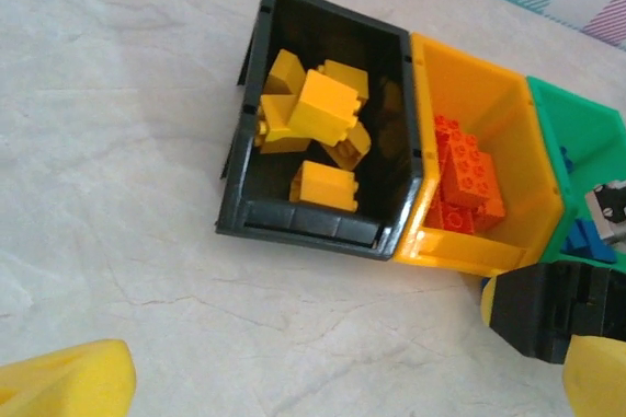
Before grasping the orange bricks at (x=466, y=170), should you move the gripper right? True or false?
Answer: true
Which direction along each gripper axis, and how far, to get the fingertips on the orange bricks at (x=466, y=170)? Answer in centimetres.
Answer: right 9.7 centimetres, down 5.6 centimetres, forward 24.9 centimetres
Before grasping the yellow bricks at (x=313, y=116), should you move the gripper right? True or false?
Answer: false
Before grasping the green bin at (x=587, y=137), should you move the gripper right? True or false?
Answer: true
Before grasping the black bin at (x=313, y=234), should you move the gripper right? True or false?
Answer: false
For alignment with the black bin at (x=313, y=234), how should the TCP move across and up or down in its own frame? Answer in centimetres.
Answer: left 2.1 centimetres, down 6.9 centimetres
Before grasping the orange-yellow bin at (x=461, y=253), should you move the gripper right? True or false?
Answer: true
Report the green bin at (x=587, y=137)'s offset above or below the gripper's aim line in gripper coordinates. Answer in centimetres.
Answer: down 6.3 centimetres
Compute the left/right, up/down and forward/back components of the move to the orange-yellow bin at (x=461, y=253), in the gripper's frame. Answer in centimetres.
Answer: right 8.4 centimetres, down 10.0 centimetres, forward 19.5 centimetres
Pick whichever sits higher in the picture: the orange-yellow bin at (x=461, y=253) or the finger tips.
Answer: the orange-yellow bin at (x=461, y=253)
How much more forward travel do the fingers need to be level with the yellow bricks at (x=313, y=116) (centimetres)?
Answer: 22.0 centimetres
